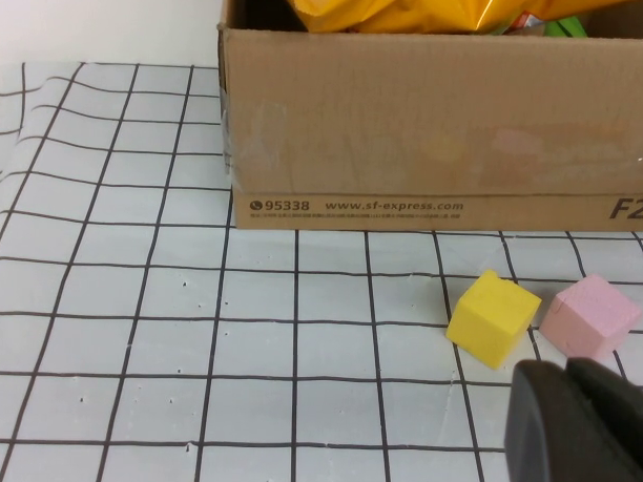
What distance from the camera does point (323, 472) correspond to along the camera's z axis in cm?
33.4

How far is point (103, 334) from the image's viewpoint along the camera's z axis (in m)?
0.39

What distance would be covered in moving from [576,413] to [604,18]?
1.773 ft

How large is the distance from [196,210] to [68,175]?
105 millimetres

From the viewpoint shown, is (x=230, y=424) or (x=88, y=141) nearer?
(x=230, y=424)

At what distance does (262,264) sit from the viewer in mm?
433

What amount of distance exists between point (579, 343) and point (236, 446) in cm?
21.1

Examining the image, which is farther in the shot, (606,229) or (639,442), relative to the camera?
(606,229)

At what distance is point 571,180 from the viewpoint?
1.412ft

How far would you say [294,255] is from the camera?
44.0 centimetres

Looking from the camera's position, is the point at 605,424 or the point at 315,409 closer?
the point at 605,424

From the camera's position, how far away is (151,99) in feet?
1.84

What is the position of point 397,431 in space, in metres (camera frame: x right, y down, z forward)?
(0.042, 0.106, 0.353)

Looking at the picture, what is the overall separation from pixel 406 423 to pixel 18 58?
485mm

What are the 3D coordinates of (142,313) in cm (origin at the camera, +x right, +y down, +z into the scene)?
(-11.3, 4.6, 39.8)

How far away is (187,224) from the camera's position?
0.46 meters

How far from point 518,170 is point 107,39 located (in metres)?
0.39

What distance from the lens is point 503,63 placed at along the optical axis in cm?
35.8

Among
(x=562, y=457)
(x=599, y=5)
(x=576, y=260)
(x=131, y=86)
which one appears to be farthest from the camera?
(x=131, y=86)

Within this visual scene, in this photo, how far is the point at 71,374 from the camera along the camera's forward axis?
0.36 metres

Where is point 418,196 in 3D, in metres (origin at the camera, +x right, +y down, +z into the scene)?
(0.066, -0.030, 0.435)

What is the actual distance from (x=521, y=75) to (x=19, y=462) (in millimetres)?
342

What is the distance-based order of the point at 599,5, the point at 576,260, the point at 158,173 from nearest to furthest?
the point at 599,5 → the point at 576,260 → the point at 158,173
